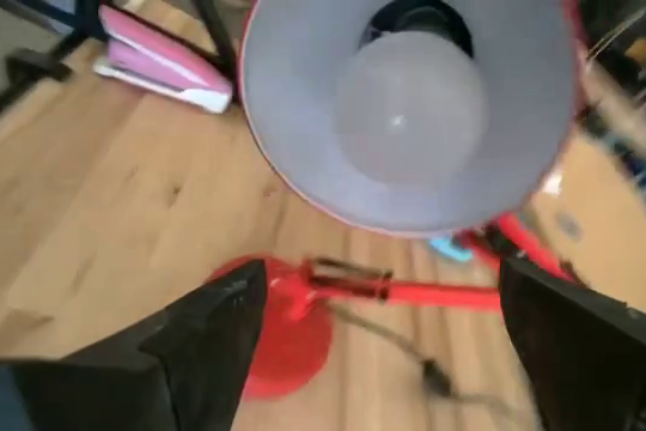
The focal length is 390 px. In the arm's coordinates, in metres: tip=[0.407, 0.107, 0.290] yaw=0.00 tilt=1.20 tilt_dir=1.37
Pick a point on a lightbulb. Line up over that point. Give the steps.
Lightbulb: pixel (409, 114)
Where the gripper would land: below the picture
Offset right in the picture ≈ 0.001 m
Offset up in the picture ≈ 0.059 m
Picture right, in the arm's axes = (cos(yaw), sin(yaw)) = (cos(0.00), sin(0.00)) = (1.000, 0.000)
Picture up, in the arm's axes = (-sin(yaw), cos(yaw)) = (0.000, 1.000)
Move = offset right · picture right + offset up · picture up = 0.001 · (1.000, 0.000) + 0.059 · (0.000, 1.000) = (0.001, 0.059) m
Goal = tip + move = (0.407, 0.107) + (0.001, 0.059) = (0.408, 0.166) m
Distance to move = √(0.001² + 0.059²) = 0.059 m
Lined up before moving (within 0.02 m)? 0.059 ≥ 0.02, so no
